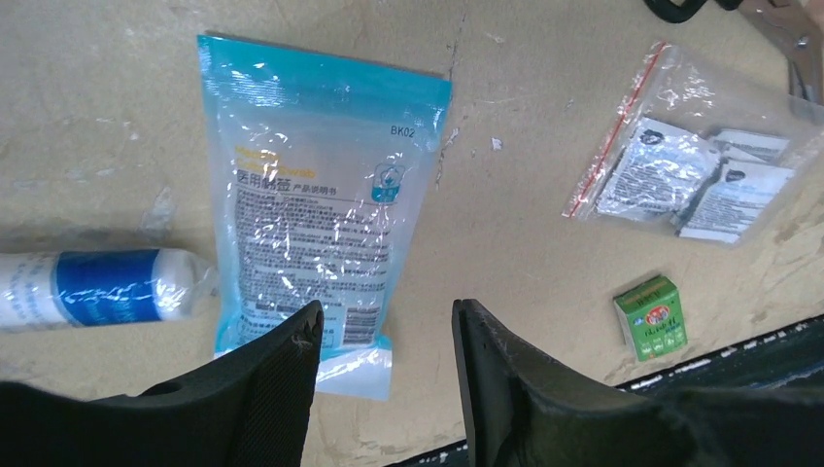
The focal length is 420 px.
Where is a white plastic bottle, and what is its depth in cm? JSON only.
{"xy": [67, 289], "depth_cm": 15.9}
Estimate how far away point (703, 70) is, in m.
0.190
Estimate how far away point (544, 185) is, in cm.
21.0
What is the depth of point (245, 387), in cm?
7.3
